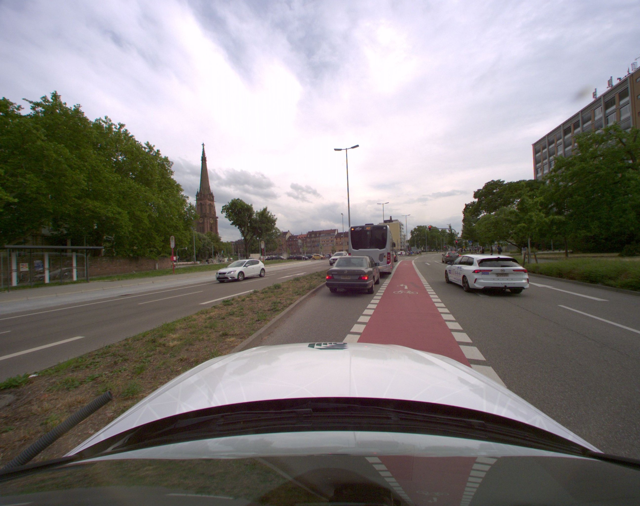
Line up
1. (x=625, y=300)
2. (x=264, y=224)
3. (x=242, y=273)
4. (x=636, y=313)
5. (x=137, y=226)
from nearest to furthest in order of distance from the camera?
1. (x=636, y=313)
2. (x=625, y=300)
3. (x=242, y=273)
4. (x=137, y=226)
5. (x=264, y=224)

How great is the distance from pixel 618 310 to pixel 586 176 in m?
24.3

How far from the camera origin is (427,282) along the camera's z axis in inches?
468

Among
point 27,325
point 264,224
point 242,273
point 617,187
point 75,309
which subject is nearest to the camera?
point 27,325

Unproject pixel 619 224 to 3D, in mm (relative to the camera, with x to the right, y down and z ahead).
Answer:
(24296, -2218, 19705)

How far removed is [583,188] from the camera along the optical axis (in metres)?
22.3

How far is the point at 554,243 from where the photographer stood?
53189 millimetres

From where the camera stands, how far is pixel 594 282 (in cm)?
998

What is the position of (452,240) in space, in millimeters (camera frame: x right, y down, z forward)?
(26295, -2355, 49221)

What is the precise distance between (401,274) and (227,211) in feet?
109

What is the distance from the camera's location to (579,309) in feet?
19.8

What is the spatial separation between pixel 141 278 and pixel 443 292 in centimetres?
2226

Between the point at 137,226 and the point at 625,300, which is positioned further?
the point at 137,226

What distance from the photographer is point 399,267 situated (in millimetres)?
22816

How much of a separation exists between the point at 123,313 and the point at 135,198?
25.1 m

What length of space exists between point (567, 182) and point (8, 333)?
116 ft

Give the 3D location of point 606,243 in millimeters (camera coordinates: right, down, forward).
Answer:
(35603, -1020, 30205)

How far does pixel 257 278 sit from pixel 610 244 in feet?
139

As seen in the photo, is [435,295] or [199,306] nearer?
[199,306]

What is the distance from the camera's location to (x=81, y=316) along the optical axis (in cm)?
746

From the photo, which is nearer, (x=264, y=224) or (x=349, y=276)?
(x=349, y=276)

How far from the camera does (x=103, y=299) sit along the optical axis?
11.5m

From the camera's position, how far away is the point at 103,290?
14435mm
